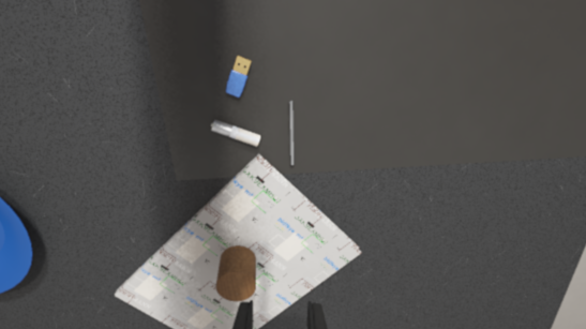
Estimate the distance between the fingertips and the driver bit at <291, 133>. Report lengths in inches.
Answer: Roughly 8.0 inches.
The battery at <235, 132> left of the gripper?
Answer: Yes.
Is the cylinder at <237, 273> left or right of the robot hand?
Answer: Left.
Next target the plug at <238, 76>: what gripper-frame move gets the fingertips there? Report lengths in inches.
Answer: Left 1.5 inches, then up 2.9 inches, then forward 7.5 inches.
